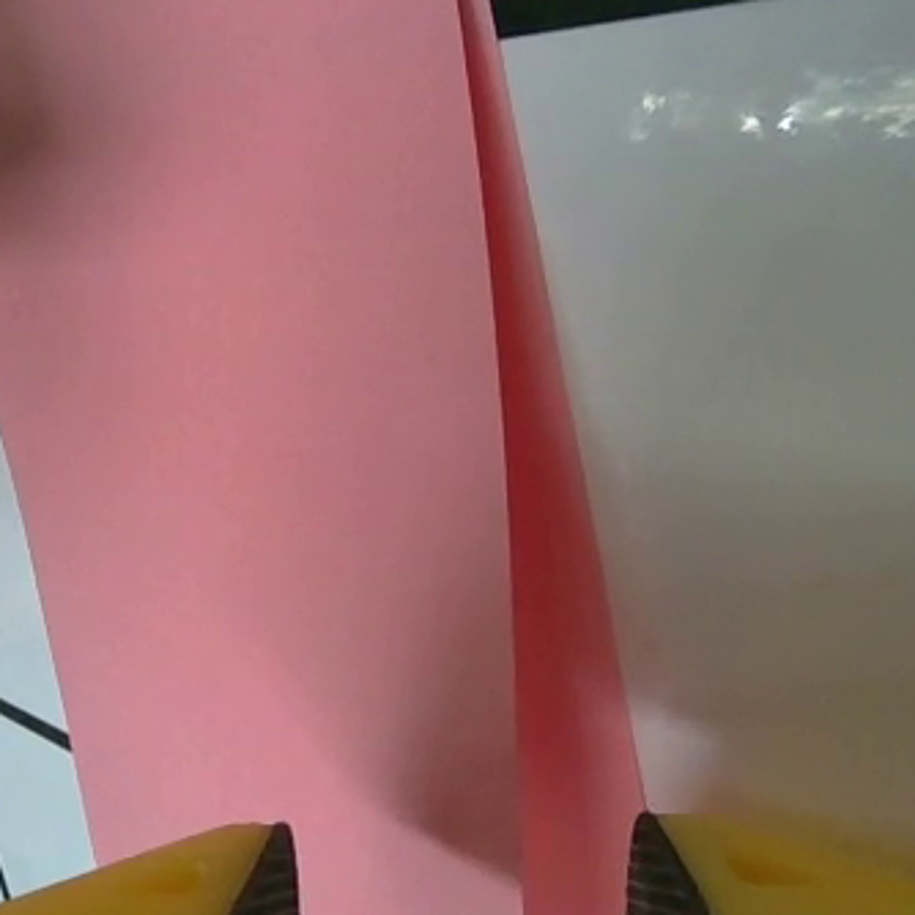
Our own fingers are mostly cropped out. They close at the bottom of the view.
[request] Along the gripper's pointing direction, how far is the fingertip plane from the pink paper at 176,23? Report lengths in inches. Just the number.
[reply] 1.8
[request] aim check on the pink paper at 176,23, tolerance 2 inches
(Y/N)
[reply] N.
